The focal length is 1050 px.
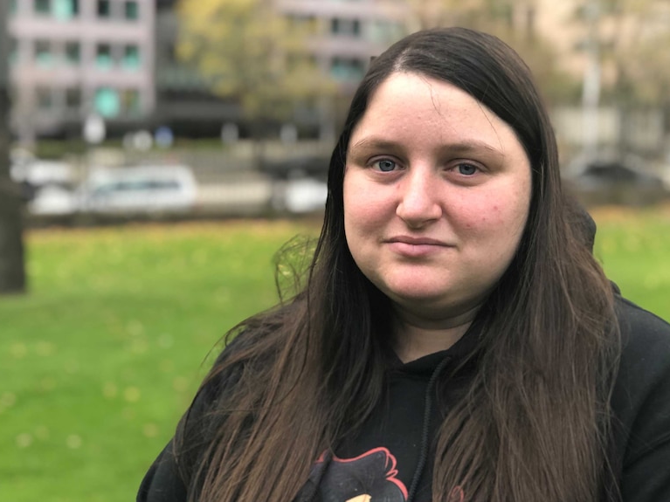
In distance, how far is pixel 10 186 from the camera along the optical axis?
10.7m

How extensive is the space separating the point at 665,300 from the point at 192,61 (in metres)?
43.3

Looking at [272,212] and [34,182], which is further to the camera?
[34,182]

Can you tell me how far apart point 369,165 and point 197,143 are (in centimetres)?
5447

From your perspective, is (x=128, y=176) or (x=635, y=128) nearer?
(x=128, y=176)

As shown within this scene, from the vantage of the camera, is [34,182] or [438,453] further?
[34,182]

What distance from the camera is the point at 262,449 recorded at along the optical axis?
194cm

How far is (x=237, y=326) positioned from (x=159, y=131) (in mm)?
60692

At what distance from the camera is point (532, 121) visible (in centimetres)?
175

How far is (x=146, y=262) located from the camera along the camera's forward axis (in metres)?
13.9

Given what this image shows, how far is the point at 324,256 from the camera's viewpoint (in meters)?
2.06

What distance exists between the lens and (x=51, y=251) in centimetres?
1554

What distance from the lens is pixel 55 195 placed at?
99.8ft

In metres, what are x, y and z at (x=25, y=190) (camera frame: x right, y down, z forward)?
(-7.52, -1.47, 25.54)

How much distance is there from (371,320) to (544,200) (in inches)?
17.0

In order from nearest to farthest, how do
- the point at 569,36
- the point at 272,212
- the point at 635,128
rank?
1. the point at 272,212
2. the point at 635,128
3. the point at 569,36

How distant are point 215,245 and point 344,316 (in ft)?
45.9

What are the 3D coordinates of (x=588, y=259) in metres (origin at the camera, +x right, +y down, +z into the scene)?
(0.45, 0.02, 1.88)

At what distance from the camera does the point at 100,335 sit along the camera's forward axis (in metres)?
8.36

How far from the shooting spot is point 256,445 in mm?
1951

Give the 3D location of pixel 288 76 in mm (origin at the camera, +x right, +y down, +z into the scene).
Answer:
(-1917, -7235, 43605)

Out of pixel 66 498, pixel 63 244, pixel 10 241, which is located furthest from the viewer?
pixel 63 244

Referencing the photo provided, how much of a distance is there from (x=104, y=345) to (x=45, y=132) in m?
52.0
